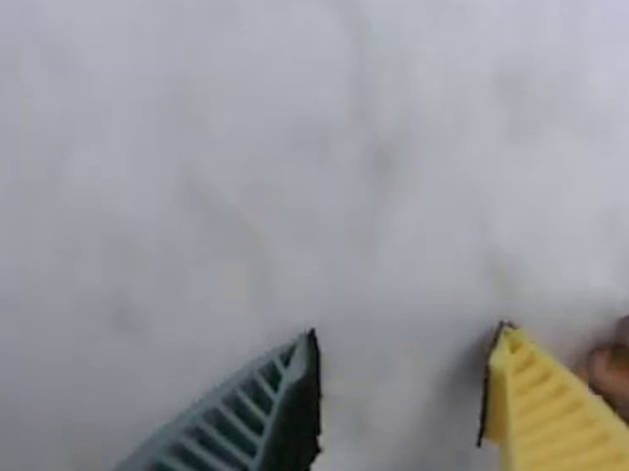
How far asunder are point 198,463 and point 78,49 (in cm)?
6.6

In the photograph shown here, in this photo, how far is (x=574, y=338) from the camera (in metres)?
0.130

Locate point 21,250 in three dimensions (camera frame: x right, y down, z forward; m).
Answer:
(-0.048, 0.003, 0.131)

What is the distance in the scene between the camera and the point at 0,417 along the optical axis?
0.454 feet

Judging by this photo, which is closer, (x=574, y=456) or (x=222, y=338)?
(x=574, y=456)

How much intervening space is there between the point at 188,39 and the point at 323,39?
0.021m

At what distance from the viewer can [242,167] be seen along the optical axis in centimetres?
12.5

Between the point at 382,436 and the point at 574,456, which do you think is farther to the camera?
the point at 382,436

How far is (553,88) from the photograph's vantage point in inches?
4.70

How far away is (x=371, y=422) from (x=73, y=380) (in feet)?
0.171

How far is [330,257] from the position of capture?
0.128 meters

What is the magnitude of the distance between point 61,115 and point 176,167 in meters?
0.019

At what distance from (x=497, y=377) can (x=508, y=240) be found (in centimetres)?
2.4

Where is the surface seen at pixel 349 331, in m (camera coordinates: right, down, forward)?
(0.006, 0.017, 0.132)

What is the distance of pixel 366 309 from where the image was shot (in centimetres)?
13.0

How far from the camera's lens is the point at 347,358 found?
133 mm

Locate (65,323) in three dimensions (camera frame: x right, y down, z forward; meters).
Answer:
(-0.042, 0.015, 0.133)

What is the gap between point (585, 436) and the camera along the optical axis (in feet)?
0.326

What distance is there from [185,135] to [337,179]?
2.5cm

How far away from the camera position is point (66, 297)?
0.434ft
